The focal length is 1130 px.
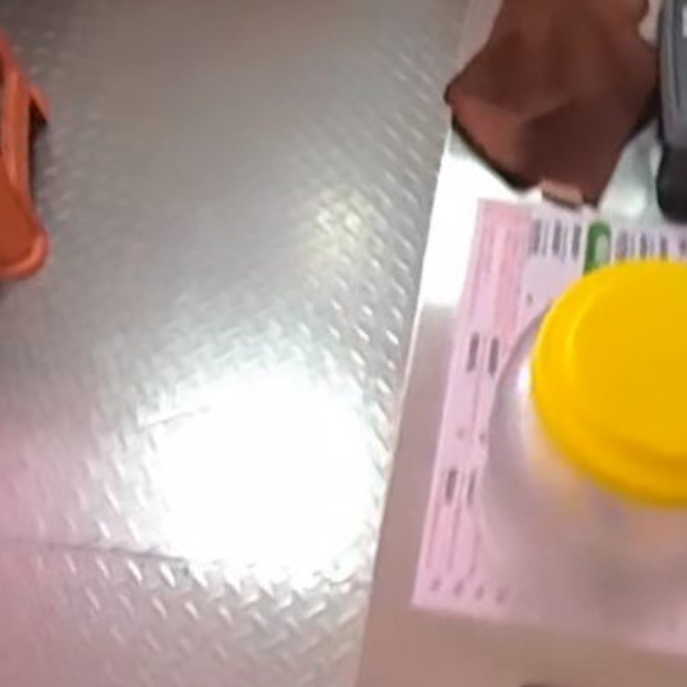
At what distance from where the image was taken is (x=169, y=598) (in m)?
1.453

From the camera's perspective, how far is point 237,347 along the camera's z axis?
5.343 feet

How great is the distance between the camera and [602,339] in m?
0.525

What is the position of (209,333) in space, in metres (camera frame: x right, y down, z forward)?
(-0.194, -0.015, 1.636)

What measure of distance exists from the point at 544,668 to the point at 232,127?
1370 millimetres

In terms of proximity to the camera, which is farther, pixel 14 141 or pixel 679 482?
pixel 14 141

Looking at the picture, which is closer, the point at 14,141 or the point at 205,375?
the point at 205,375

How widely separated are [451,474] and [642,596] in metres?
0.130

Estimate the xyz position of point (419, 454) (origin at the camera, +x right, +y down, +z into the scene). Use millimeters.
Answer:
(48, 69, 708)

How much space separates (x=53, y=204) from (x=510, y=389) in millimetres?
1343

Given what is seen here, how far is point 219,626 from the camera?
4.703 ft

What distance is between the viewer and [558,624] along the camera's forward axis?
65.0 cm

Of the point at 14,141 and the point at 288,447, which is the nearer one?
the point at 288,447

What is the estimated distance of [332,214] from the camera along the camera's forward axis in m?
1.721

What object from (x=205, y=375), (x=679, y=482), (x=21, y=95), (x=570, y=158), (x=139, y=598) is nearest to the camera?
(x=679, y=482)

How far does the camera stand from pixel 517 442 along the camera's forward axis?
1.885 ft

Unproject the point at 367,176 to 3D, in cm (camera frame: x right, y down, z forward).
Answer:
(3.7, -26.5, 177.3)

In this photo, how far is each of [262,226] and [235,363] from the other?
0.831ft

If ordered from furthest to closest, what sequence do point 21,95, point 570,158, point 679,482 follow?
1. point 21,95
2. point 570,158
3. point 679,482

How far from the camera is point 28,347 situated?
5.327 feet

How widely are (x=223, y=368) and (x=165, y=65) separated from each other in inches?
23.45

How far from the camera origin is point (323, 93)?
1.862 meters

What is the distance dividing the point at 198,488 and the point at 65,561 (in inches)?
7.63
